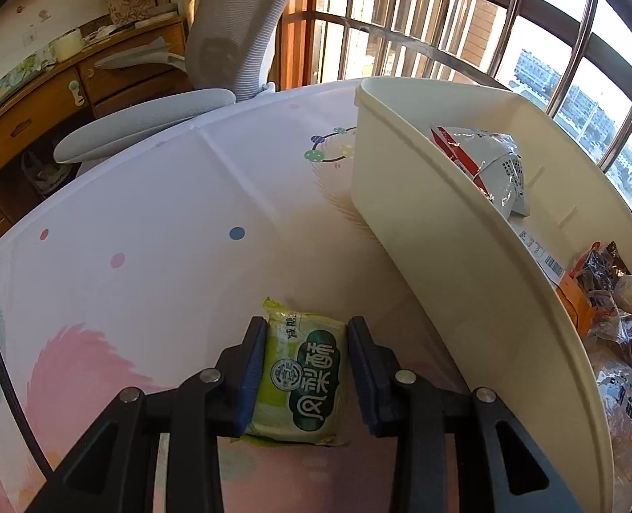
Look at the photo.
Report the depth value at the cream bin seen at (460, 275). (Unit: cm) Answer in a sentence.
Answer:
The camera is separated from the cream bin seen at (460, 275) by 11.2 centimetres.
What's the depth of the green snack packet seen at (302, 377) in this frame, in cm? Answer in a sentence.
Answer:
The camera is separated from the green snack packet seen at (302, 377) by 10.3 centimetres.
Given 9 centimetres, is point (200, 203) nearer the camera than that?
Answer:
No
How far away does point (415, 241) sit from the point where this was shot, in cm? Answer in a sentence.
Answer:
From the lens, point (415, 241) is about 13.6 centimetres away.
